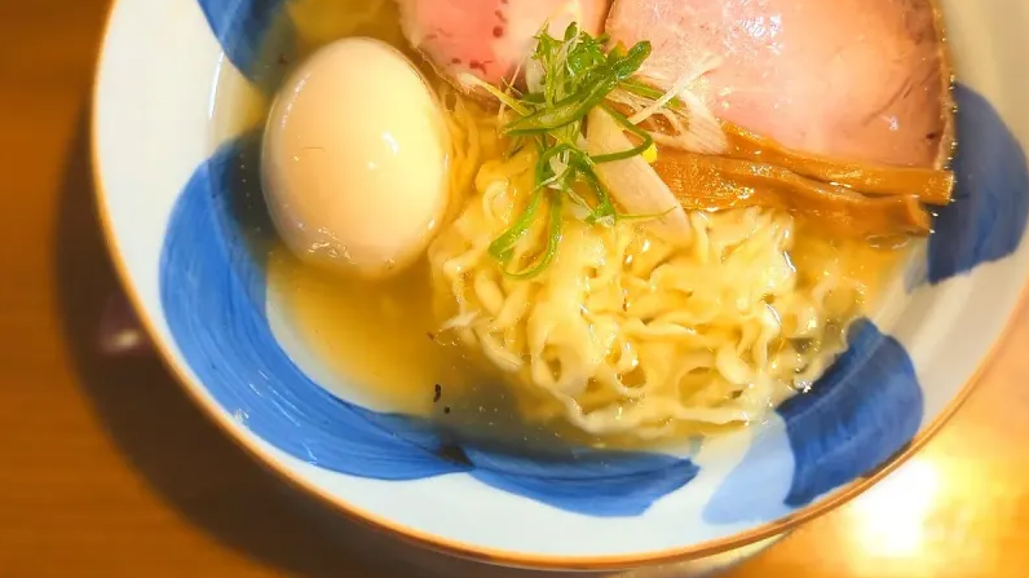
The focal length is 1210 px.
Find the distance between the soft-boiled egg seen at column 357, row 159 and the camera. I need it in cm. Round it. Reply in plain English.
It's about 27 centimetres away.
Find the distance between the green herb garnish seen at column 562, row 132 and the camera. I need it in cm. Round it. Reply in plain English.
It's about 28 centimetres away.
Find the distance between the pink pork slice seen at column 798, row 43 and the camera. I need it in cm. Round it. Reply in plain English.
It's about 30 centimetres away.
Find the distance between the point at column 590, row 157 and the camera. I need it in cm. Round it. Reply in plain English.
It's about 27 centimetres away.
Find the distance between the point at column 786, row 162 and the camera. I need it in cm. Round it. Reply in plain English.
It's about 28 centimetres away.
Find the distance between the point at column 400, row 391 and the camera. I need it in cm. Round it. Reply in plain English.
It's about 27 centimetres away.
